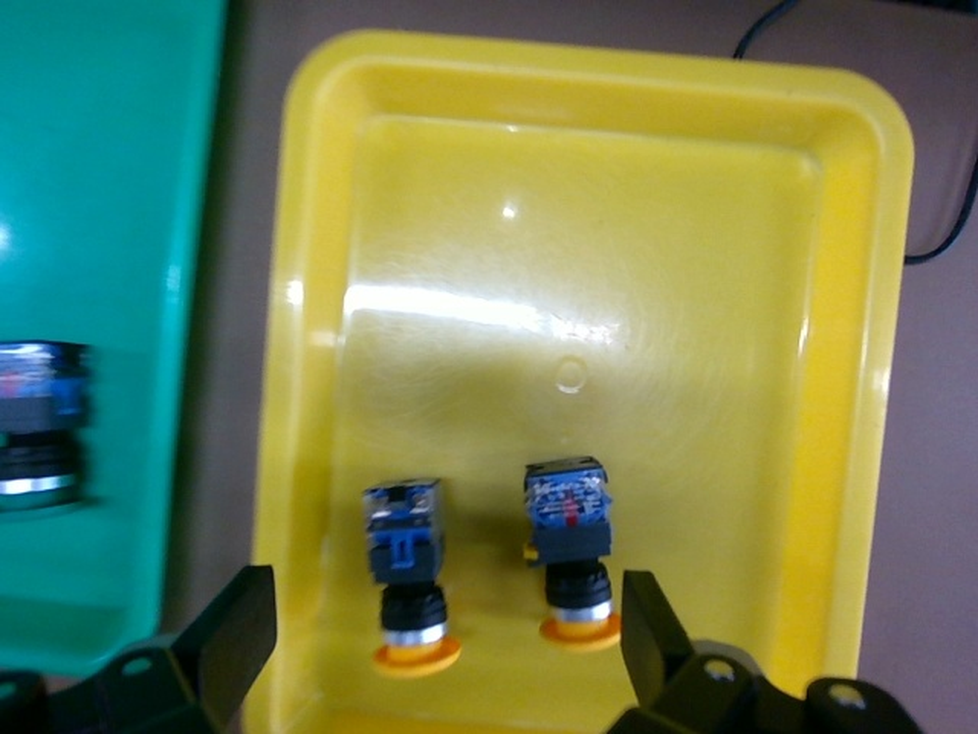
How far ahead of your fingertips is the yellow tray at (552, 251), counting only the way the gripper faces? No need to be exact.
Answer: 0.12 m
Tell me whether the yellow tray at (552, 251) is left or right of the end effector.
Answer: Right
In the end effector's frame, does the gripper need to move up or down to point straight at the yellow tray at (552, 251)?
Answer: Up
